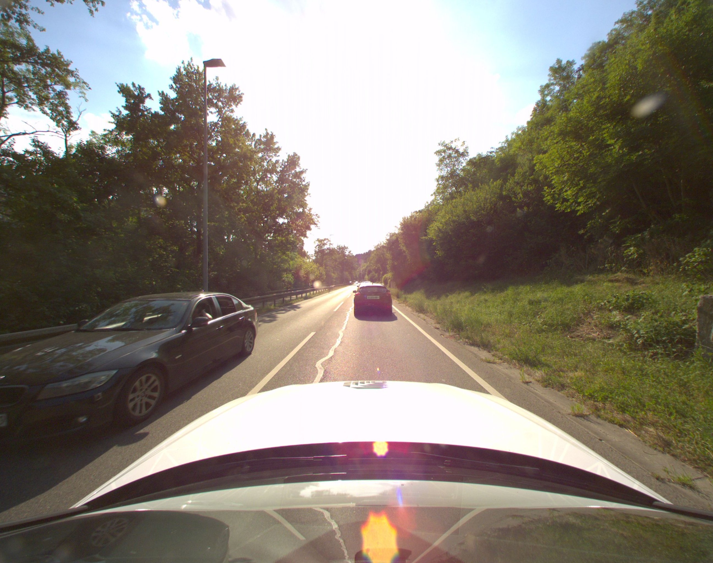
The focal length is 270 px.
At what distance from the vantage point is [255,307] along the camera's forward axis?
6255 millimetres

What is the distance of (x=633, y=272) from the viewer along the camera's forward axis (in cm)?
757

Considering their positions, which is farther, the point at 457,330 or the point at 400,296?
the point at 400,296

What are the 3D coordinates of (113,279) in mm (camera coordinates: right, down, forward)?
(-8488, 1, 9128)

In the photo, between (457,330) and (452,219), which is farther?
(452,219)

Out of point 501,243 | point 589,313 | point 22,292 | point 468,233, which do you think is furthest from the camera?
point 468,233

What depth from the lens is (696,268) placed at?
5881 mm

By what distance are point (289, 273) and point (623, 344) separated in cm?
3279

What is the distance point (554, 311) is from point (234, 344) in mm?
7591

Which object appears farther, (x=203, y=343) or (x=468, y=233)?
(x=468, y=233)

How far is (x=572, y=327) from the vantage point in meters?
5.99

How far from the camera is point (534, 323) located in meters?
6.91

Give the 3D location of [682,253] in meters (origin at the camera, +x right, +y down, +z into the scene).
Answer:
(6.88, -0.56, 5.71)

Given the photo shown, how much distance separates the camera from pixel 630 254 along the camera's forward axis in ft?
24.7

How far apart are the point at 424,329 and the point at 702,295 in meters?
5.58

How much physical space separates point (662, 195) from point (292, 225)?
24119mm

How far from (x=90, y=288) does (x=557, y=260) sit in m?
17.1

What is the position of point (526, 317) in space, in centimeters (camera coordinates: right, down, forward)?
(461, 105, 744)

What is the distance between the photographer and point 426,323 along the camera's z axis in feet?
30.8

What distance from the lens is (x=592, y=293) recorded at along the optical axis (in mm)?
6880

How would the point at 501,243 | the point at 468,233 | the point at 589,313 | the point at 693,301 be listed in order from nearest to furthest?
the point at 693,301, the point at 589,313, the point at 501,243, the point at 468,233

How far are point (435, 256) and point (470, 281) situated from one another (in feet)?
9.87

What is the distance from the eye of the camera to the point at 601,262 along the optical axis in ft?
29.8
